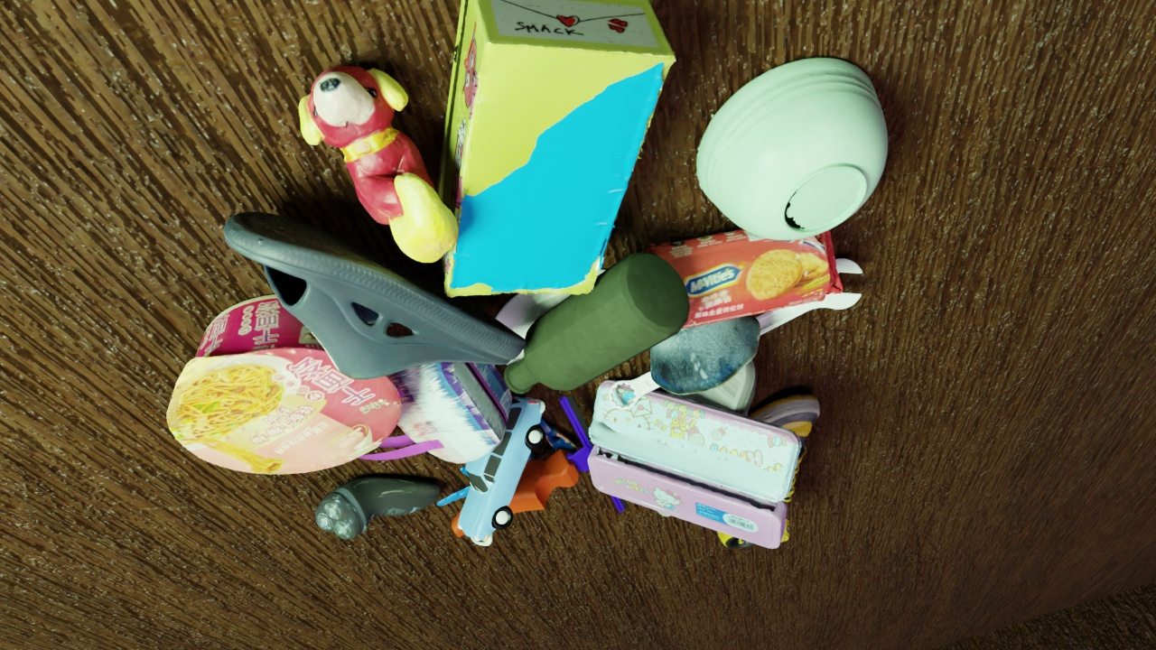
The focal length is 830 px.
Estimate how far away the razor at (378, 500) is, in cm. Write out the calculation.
Opposite edges: (318, 526), (430, 479)
Actual size across the line of sight ≈ 13.2 cm
Apparent size = √((430 − 318)² + (526 − 479)²) = 121 px
Depth = focal length × actual size / apparent size = 830 × 13.2 / 121 = 90.5 cm
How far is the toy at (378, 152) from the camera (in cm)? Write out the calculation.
Opposite edges: (316, 77), (456, 240)
Actual size across the line of sight ≈ 13.9 cm
Apparent size = √((456 − 316)² + (240 − 77)²) = 215 px
Depth = focal length × actual size / apparent size = 830 × 13.9 / 215 = 53.7 cm
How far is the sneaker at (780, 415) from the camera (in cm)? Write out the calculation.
Opposite edges: (789, 392), (751, 545)
Actual size across the line of sight ≈ 19.5 cm
Apparent size = √((789 − 751)² + (545 − 392)²) = 158 px
Depth = focal length × actual size / apparent size = 830 × 19.5 / 158 = 102.4 cm
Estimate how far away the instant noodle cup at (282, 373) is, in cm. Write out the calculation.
Opposite edges: (207, 328), (375, 449)
Actual size across the line of sight ≈ 17.3 cm
Apparent size = √((375 − 207)² + (449 − 328)²) = 207 px
Depth = focal length × actual size / apparent size = 830 × 17.3 / 207 = 69.4 cm
